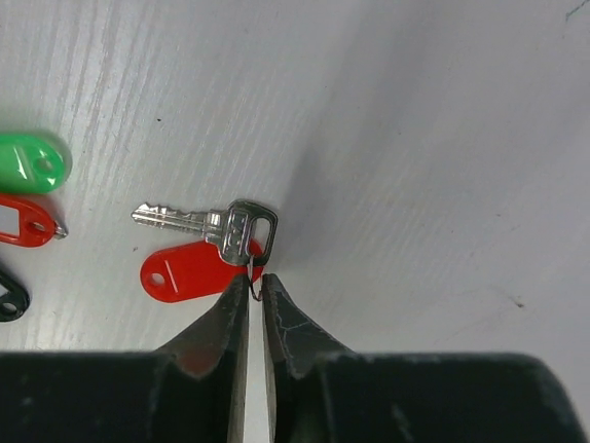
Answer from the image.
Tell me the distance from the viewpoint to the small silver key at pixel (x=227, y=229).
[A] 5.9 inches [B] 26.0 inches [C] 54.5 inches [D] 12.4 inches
[A] 5.9 inches
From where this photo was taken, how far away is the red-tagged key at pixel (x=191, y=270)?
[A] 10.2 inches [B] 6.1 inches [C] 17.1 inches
[B] 6.1 inches
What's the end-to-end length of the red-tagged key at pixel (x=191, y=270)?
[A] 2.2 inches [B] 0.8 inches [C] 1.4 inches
[C] 1.4 inches
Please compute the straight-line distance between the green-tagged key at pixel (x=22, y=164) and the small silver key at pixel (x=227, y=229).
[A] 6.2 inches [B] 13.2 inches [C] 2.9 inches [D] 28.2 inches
[C] 2.9 inches
